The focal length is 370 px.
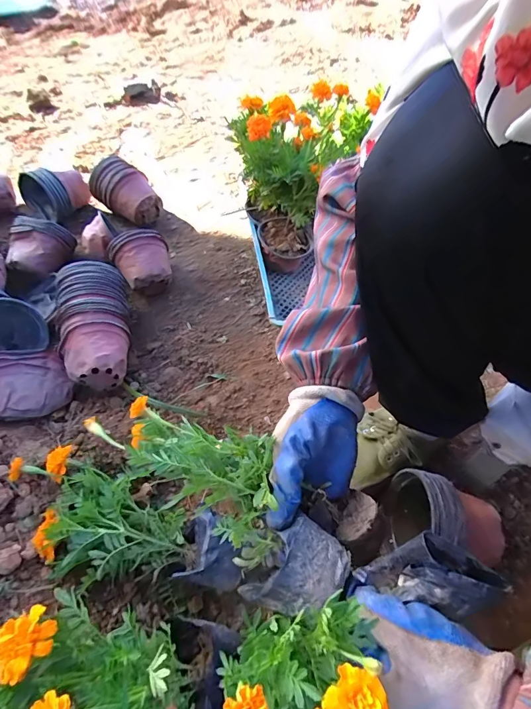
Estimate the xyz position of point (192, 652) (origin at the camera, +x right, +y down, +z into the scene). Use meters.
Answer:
(-0.070, 0.283, 0.357)

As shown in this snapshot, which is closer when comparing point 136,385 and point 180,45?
point 136,385

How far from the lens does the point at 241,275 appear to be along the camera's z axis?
70.5cm

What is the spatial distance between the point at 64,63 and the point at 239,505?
1661 millimetres

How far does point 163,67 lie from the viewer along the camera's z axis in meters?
1.210

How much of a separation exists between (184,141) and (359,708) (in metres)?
1.098

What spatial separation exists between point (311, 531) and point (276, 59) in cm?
143.2

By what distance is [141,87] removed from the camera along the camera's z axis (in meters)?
1.122

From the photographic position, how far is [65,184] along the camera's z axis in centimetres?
78.0

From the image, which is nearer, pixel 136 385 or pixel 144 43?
pixel 136 385

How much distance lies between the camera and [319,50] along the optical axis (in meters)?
1.257

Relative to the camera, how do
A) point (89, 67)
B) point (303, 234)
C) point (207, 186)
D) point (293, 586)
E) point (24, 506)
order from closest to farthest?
point (293, 586), point (24, 506), point (303, 234), point (207, 186), point (89, 67)

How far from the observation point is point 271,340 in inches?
24.67

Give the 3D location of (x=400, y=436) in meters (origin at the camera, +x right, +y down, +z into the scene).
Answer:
(0.162, 0.098, 0.447)

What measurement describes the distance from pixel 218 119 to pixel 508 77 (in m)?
1.052

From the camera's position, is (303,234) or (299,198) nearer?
(299,198)

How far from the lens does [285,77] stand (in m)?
1.166

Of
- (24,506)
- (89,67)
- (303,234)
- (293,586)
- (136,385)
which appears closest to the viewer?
(293,586)

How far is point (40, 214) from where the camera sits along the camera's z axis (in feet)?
2.691

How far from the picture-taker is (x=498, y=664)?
8.75 inches

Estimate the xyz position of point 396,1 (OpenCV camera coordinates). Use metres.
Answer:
(0.540, -1.448, 1.538)

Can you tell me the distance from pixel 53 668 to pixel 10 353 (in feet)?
1.300

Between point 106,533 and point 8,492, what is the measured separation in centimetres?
12.8
